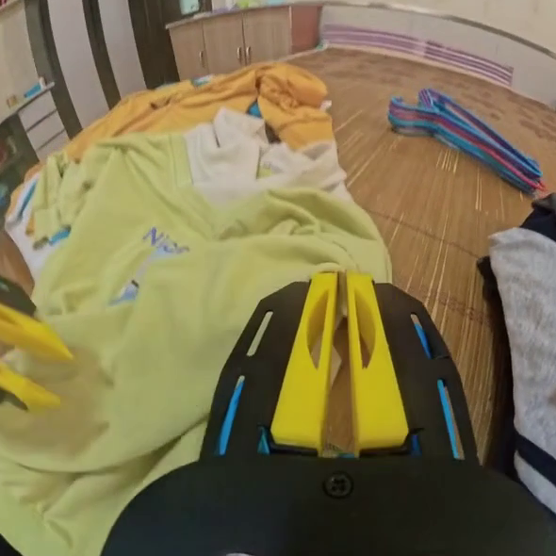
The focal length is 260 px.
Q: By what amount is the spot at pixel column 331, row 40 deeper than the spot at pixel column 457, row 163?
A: The distance from the camera to the spot at pixel column 331, row 40 exceeds that to the spot at pixel column 457, row 163 by 108.4 centimetres.
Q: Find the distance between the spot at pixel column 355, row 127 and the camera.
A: The spot at pixel column 355, row 127 is at a depth of 57.3 centimetres.
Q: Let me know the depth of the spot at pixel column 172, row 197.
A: Seen from the camera, the spot at pixel column 172, row 197 lies at a depth of 38.6 centimetres.
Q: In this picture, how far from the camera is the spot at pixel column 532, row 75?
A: The range from the camera to the spot at pixel column 532, row 75 is 88.2 centimetres.
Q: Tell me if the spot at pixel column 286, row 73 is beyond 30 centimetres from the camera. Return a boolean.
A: true
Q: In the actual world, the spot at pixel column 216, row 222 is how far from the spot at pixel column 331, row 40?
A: The estimated distance from the spot at pixel column 331, row 40 to the spot at pixel column 216, row 222 is 218.8 centimetres.
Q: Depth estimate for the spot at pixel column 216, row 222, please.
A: From the viewpoint of this photo, the spot at pixel column 216, row 222 is 35.1 centimetres away.
